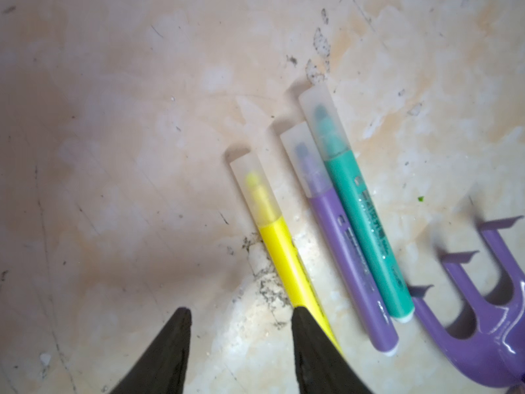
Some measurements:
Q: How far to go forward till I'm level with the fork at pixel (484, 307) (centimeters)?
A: 3.0cm
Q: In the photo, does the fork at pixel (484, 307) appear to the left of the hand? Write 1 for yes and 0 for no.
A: 0
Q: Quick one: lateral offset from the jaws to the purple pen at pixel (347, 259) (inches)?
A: 2.3in to the right
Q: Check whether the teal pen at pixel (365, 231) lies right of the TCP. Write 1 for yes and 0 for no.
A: 1
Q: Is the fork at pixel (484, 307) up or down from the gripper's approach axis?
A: down
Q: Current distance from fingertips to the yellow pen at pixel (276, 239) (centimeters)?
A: 4.1cm
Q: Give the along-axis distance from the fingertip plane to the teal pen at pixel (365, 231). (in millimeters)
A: 37mm
